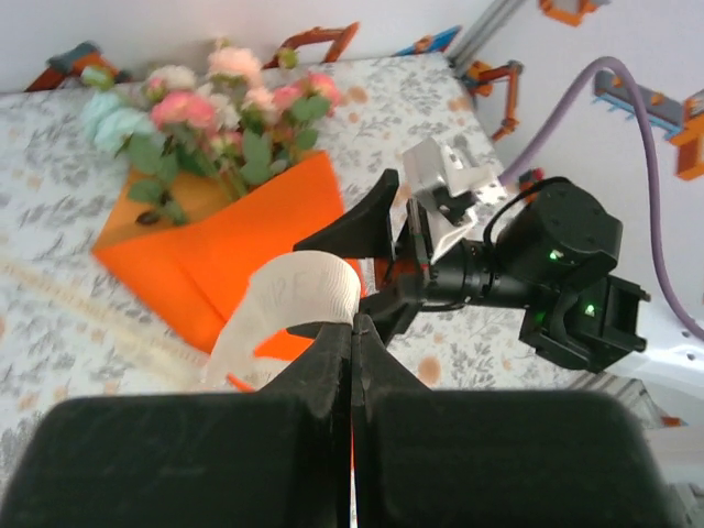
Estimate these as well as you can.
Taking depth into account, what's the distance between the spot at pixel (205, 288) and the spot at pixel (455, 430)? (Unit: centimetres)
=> 52.1 cm.
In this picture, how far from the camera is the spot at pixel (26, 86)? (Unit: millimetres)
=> 547 mm.
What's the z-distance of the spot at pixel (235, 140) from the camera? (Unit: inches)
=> 23.4 in.
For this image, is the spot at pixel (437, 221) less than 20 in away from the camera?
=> Yep.
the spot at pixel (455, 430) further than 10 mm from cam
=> Yep.
